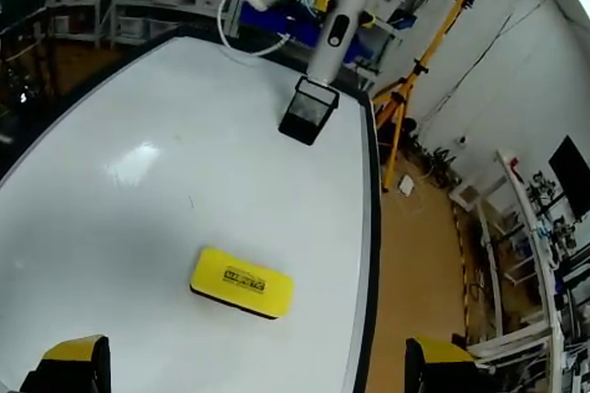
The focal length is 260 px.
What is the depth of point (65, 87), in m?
1.372
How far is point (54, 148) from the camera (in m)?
0.317
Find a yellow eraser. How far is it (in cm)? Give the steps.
Pixel: (258, 290)
Edge pixels: (195, 267), (289, 302)
Apparent span = √((289 - 195)² + (302 - 267)²) = 100 px
Real span ≈ 11.1 cm
Depth = focal length × real span / apparent span = 260 × 11.1 / 100 = 28.9 cm
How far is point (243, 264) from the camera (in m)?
0.292
